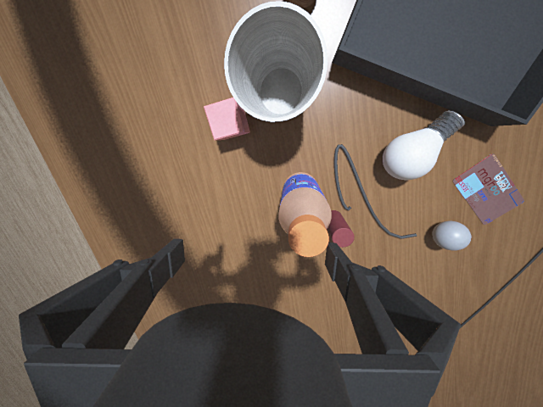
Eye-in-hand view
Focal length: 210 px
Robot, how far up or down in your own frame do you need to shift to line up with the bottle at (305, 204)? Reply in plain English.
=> Shift 3.1 centimeters up to line up.
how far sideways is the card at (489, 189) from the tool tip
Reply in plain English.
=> Approximately 30.4 centimeters right.
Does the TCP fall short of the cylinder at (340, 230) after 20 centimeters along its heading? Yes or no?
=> No.
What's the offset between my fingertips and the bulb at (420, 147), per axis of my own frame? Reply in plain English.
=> Move the gripper 17.2 centimeters right, 7.7 centimeters up and 8.5 centimeters forward.
